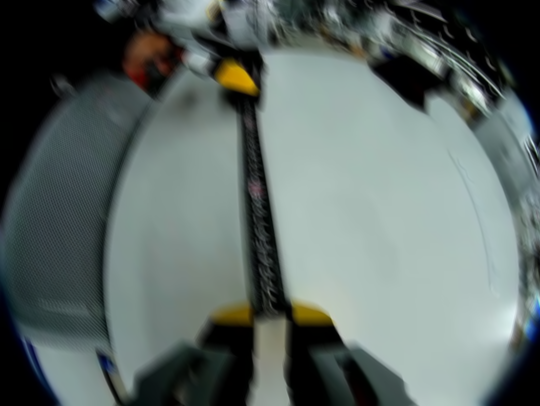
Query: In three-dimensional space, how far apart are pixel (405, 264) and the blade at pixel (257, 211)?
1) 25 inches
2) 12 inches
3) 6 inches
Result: 3
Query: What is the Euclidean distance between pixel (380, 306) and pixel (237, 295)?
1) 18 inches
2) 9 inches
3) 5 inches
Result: 3
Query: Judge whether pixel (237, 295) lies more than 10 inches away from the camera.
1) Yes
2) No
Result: 2
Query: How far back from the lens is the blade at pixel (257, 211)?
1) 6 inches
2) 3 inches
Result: 1
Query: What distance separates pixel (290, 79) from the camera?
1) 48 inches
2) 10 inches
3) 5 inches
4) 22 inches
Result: 2
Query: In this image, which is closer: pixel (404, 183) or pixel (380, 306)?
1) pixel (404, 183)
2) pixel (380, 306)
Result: 2
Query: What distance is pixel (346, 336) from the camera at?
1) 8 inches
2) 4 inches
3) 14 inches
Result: 2
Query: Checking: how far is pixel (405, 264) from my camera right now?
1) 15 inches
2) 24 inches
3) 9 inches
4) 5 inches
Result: 4
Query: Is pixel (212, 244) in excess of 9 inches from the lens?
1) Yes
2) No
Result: 2
